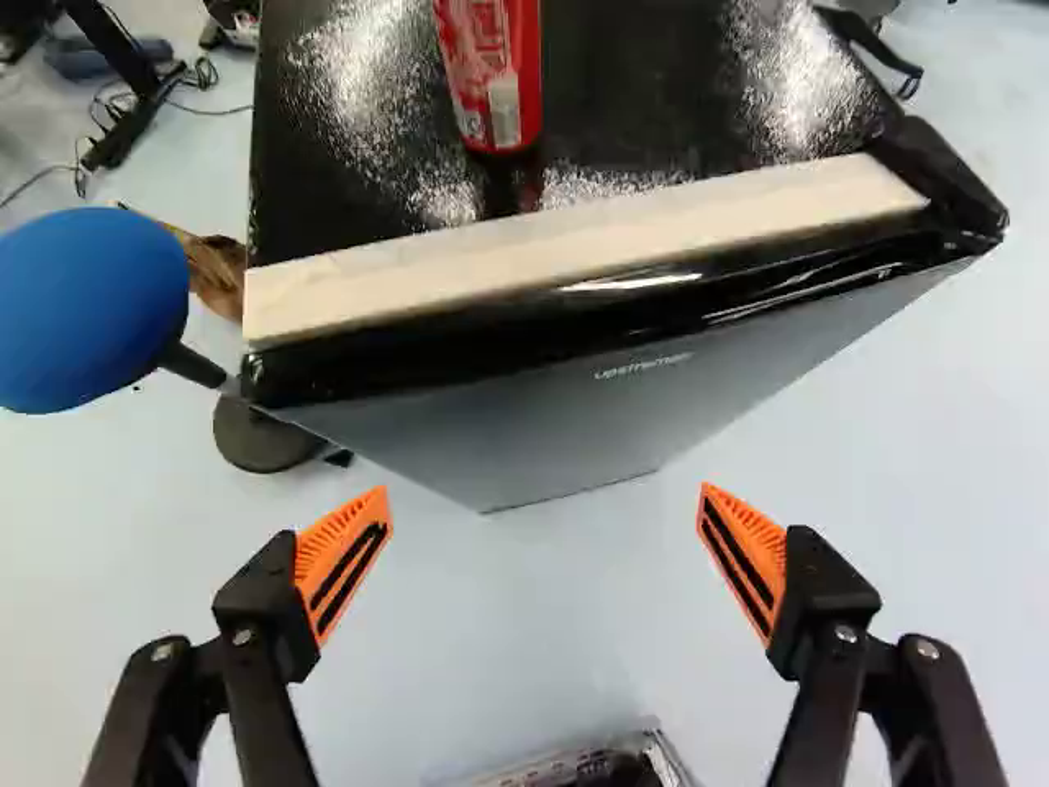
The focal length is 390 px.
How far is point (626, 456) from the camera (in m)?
0.644
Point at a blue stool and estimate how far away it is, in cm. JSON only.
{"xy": [92, 277], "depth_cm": 49.0}
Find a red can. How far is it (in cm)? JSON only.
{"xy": [489, 36], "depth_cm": 19.9}
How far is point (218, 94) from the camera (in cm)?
149.9
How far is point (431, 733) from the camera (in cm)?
81.4
